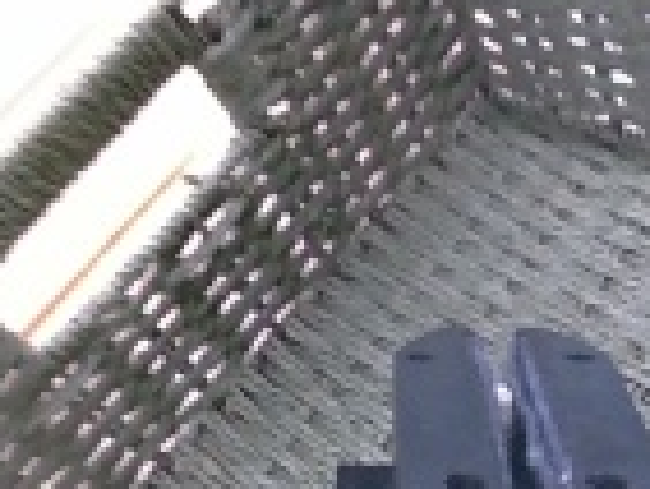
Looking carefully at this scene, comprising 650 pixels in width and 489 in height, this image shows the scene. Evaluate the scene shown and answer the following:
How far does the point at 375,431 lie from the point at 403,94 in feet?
0.352

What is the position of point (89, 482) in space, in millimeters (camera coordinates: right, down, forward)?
(-67, 68, 286)

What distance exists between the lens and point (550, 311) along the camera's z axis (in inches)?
11.20

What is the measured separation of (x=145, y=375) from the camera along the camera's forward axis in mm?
287

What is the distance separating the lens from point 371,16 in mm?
300

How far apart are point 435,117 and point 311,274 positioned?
6.7 cm

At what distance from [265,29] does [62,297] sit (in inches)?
6.07

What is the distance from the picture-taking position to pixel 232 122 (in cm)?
27.9

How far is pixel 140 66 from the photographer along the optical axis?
0.251 m

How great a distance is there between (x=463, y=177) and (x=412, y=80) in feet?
0.116

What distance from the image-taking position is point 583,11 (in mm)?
286

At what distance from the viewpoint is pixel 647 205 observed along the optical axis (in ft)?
0.959

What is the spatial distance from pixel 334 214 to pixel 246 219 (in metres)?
0.036

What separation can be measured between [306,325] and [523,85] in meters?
0.106

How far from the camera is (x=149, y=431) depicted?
0.971 ft

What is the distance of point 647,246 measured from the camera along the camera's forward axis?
283 millimetres

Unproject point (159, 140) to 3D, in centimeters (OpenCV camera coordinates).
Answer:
(-6.1, -3.8, 38.7)

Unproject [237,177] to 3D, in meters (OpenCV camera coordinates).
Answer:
(-0.024, -0.018, 0.284)
